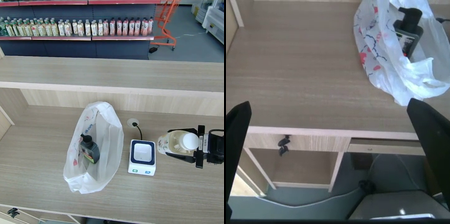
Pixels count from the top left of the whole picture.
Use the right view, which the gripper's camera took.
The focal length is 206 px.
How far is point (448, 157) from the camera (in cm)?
9.2
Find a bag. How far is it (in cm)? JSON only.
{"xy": [403, 68], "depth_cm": 35.2}
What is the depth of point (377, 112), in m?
0.43
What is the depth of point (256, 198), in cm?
101.5
